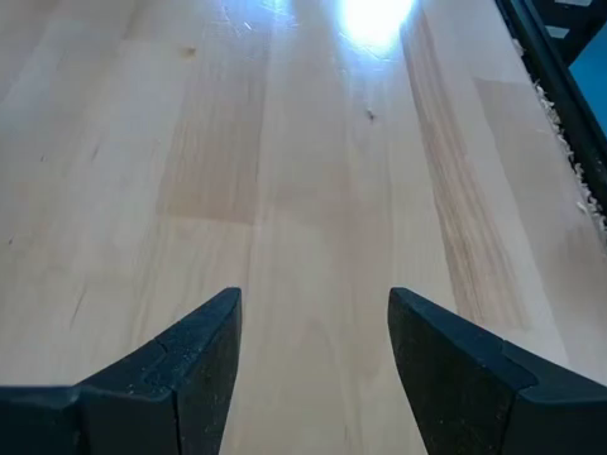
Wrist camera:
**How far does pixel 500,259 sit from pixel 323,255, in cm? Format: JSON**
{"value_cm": 9.0}

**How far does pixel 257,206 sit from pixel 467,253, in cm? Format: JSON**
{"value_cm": 10.6}

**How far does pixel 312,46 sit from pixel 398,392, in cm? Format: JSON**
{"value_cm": 22.6}

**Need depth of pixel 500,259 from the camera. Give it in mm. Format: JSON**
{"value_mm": 209}

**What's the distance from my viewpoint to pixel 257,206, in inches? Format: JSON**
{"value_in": 7.9}

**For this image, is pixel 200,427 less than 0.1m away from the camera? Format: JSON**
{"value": true}

